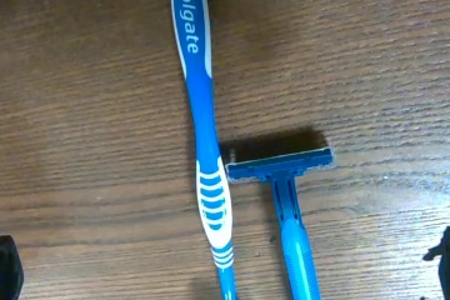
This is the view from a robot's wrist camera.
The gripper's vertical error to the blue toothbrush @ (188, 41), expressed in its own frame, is 0.032 m up.
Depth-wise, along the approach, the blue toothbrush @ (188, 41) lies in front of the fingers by 0.072 m.
